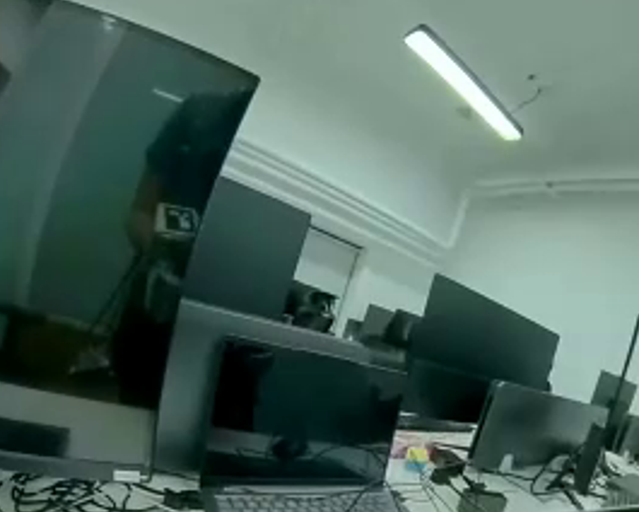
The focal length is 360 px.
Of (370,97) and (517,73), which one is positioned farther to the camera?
(370,97)

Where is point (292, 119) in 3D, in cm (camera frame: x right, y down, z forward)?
(-24.8, -113.1, 326.1)

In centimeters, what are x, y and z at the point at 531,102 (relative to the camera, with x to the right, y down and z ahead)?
(164.7, -141.5, 281.8)

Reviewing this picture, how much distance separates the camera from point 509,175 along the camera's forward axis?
11.848 feet

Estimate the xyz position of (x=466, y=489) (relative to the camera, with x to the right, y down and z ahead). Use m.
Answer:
(0.246, 0.412, 0.522)

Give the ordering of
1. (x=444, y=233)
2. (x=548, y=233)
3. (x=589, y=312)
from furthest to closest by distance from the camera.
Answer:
(x=444, y=233)
(x=548, y=233)
(x=589, y=312)

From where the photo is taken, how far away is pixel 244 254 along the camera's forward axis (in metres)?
0.70

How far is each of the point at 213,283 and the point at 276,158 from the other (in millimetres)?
2545

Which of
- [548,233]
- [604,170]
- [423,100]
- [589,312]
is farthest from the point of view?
[423,100]

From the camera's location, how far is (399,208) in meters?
3.65

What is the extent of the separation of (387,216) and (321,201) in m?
0.60

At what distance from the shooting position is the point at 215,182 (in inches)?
12.68

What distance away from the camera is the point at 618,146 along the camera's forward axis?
101.28 inches

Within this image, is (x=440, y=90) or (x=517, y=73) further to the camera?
(x=440, y=90)

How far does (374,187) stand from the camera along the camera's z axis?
3554mm

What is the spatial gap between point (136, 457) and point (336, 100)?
3.46m

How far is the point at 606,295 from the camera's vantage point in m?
2.27

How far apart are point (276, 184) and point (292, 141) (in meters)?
0.39

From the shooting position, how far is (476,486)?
0.56m

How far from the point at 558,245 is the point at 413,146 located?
171.0 cm

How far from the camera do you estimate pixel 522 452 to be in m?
0.77

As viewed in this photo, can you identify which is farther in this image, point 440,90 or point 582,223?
point 440,90

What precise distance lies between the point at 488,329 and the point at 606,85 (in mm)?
2575
